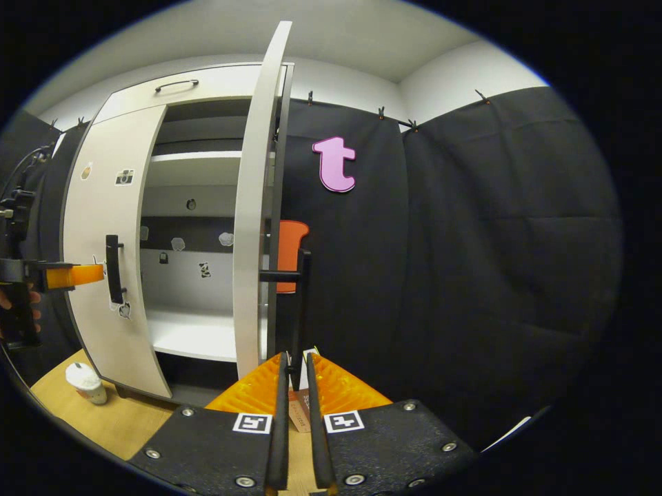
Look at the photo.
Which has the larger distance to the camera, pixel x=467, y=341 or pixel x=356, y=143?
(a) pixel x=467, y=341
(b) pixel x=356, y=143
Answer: b
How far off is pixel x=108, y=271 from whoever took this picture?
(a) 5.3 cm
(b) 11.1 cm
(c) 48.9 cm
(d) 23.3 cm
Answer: d
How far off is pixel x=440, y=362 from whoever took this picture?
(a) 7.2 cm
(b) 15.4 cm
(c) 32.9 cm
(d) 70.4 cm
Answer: d
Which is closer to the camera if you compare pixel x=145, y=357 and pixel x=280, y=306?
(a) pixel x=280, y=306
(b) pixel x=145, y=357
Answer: b
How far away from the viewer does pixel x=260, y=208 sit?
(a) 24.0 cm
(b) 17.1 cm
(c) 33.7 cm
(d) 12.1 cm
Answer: d
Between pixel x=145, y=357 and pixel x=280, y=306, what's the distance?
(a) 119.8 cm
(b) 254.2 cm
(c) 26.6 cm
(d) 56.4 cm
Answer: d
